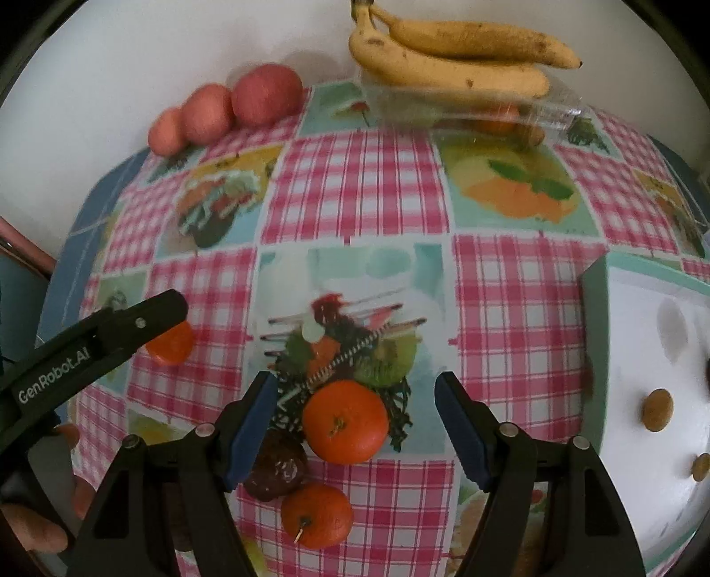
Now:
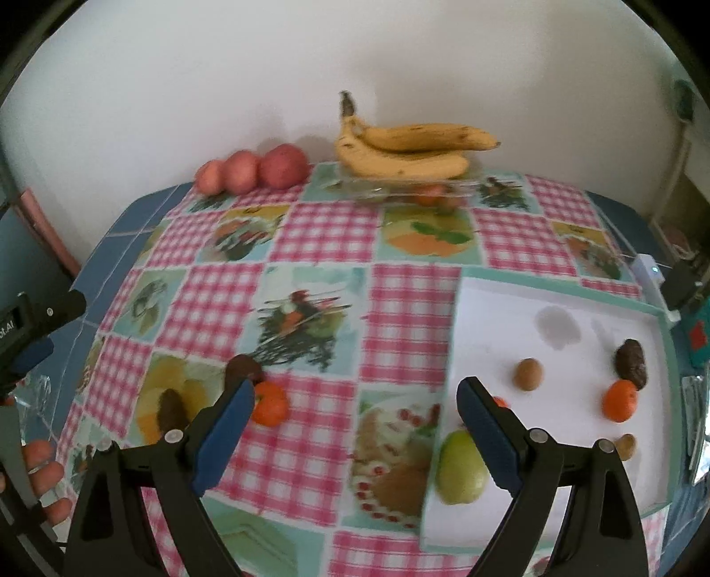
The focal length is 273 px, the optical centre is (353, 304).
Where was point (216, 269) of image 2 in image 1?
[183, 267]
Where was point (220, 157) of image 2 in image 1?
[178, 103]
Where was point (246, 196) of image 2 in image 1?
[218, 145]
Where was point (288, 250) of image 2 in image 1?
[293, 219]
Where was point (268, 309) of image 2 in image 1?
[277, 335]
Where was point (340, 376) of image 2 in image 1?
[425, 455]
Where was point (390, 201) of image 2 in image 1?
[441, 127]
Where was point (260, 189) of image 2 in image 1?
[236, 131]
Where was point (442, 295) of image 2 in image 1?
[565, 290]
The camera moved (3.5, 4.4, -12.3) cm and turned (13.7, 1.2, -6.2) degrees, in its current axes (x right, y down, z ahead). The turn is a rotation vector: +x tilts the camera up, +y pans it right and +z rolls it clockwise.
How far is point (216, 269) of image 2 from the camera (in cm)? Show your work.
In image 1: (183, 267)
Lens distortion: too large to triangulate
Estimated depth ≈ 30.9 cm
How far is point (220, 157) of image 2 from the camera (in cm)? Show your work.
In image 1: (178, 103)
Lens distortion: too large to triangulate
Estimated depth ≈ 45.1 cm
